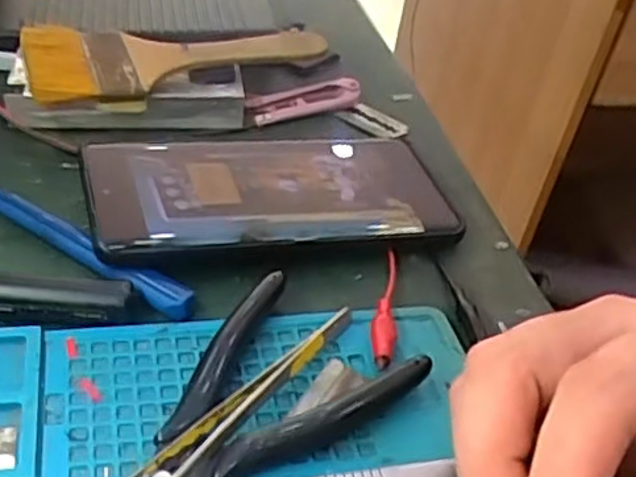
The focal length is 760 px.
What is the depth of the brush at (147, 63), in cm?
40.8
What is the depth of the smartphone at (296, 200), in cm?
34.4
